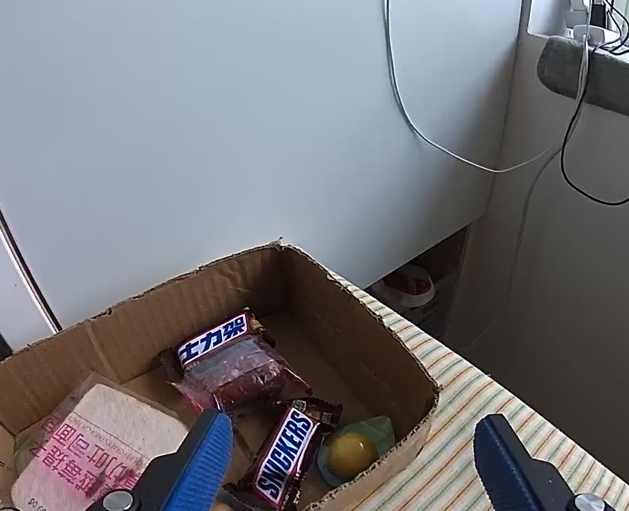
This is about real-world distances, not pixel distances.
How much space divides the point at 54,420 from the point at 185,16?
262 millimetres

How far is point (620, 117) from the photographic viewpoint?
41.1cm

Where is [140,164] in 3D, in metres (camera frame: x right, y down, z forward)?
(-0.121, -0.066, 0.274)

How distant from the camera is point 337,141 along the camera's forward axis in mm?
384

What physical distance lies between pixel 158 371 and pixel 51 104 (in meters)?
0.19

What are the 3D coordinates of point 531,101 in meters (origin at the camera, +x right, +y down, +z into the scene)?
(0.293, -0.224, 0.506)

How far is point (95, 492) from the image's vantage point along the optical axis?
168 mm

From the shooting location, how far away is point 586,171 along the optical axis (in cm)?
47.3

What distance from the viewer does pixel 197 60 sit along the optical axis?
0.864 ft

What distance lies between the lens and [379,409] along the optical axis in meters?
0.24

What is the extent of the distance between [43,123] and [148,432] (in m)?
0.20

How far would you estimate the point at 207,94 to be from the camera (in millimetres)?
283

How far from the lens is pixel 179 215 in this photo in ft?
1.03

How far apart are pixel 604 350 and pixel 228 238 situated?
1.848 ft

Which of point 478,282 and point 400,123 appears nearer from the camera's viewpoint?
point 400,123

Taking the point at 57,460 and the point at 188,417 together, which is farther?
the point at 188,417

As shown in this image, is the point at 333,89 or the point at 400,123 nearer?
the point at 333,89

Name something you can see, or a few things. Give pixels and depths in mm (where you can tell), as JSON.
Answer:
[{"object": "cardboard box", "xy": [415, 417]}, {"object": "dark red packet", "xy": [245, 376], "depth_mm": 227}]
